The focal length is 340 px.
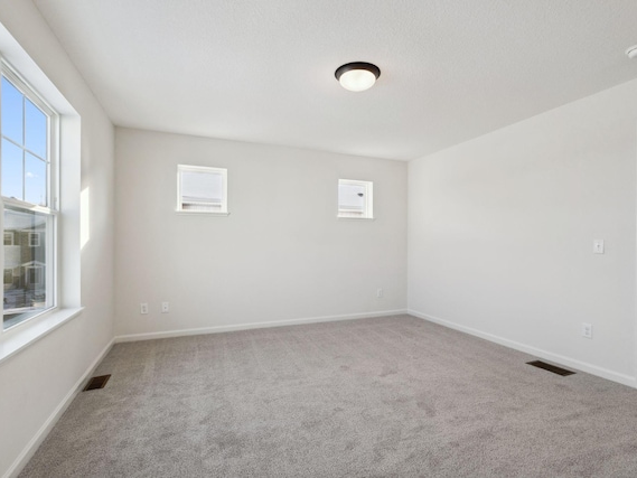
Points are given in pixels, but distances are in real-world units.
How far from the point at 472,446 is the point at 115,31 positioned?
3.34 meters

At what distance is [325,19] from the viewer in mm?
2070

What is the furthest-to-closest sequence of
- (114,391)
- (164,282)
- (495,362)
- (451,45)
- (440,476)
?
1. (164,282)
2. (495,362)
3. (114,391)
4. (451,45)
5. (440,476)

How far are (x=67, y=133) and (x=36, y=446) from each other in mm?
2174

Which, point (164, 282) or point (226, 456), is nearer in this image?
point (226, 456)

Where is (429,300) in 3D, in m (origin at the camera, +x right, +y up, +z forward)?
(1.67, -0.92, 5.06)

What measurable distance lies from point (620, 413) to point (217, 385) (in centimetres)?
293

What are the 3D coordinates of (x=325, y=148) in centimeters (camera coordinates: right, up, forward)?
(10, 129, 489)

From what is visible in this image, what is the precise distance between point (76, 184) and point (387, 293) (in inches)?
166

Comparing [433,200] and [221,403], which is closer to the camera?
[221,403]

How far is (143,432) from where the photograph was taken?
7.06 ft

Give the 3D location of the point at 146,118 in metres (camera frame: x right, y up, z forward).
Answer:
(-1.85, 1.31, 3.80)

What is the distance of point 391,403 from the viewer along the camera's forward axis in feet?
8.05

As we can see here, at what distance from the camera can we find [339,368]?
3170mm

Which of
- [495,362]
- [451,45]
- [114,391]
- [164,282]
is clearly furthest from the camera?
[164,282]

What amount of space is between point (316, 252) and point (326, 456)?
10.8 ft

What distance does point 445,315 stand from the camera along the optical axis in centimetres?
475

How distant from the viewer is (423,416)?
2252 millimetres

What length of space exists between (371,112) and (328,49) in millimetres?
1209

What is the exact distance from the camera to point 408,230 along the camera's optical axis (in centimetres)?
557

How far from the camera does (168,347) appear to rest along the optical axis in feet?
12.7

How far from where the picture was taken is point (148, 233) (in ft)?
13.9

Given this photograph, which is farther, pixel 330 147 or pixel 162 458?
pixel 330 147
